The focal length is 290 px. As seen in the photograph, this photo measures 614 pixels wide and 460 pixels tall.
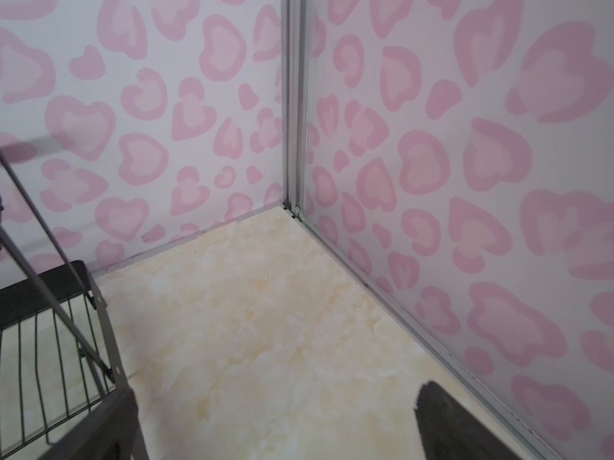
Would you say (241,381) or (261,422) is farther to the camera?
(241,381)

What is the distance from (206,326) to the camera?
35.4 cm

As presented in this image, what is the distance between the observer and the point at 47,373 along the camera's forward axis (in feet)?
0.936

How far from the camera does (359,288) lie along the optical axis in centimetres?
41.6

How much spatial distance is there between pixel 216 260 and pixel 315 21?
347mm

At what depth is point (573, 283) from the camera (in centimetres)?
28.1

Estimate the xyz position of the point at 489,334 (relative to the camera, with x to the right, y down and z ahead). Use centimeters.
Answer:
(20.5, 11.2, 36.0)

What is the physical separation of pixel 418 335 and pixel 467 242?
0.472 ft

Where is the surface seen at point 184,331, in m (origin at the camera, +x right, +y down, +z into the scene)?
(-0.153, 0.118, 0.347)

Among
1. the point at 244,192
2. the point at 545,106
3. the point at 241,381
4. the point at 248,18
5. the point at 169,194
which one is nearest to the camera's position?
the point at 545,106

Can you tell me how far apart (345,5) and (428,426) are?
0.416 meters

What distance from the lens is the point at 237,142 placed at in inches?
18.58

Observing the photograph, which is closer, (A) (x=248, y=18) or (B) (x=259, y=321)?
(B) (x=259, y=321)

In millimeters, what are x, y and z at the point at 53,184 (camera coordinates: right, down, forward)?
(-327, -55, 343)

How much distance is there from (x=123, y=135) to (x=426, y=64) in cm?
36.9

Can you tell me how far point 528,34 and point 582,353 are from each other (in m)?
0.261

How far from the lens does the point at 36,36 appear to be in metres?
0.276

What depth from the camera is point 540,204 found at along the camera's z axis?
11.09 inches

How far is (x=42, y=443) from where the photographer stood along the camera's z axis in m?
0.236

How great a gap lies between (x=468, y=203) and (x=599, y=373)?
0.174 meters

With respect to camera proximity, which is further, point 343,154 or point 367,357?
point 343,154

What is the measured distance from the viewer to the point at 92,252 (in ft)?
1.354

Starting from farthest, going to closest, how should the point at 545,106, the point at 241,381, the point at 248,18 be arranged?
the point at 248,18
the point at 241,381
the point at 545,106
